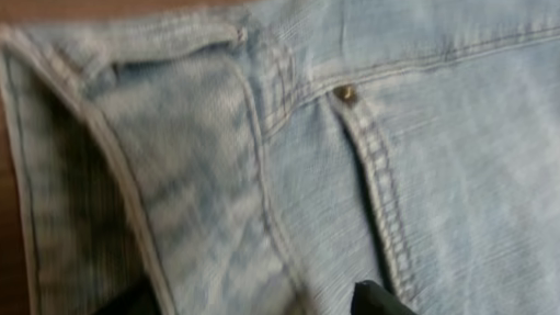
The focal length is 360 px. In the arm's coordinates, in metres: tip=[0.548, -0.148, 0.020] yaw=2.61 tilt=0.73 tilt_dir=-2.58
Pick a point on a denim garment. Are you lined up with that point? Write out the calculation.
Denim garment: pixel (483, 212)
Where the gripper would land if it went straight down: (226, 281)
Gap right in the image ≈ 0.138 m
Gap up in the image ≈ 0.028 m
Image right, in the arm's axes = (cos(yaw), sin(yaw)) = (cos(2.61), sin(2.61)) = (-0.862, 0.507)
Image up, in the arm's axes = (-sin(yaw), cos(yaw)) = (-0.507, -0.862)
Move = gap right · image right + gap up · image up = 0.138 · (-0.862, 0.507) + 0.028 · (-0.507, -0.862) = (-0.133, 0.046) m
New position = tip + move = (0.548, -0.148) + (-0.133, 0.046) = (0.415, -0.102) m
Length of the move = √((-0.133)² + 0.046²) = 0.141 m
Lined up (within 0.02 m)? 0.141 ≥ 0.02, so no
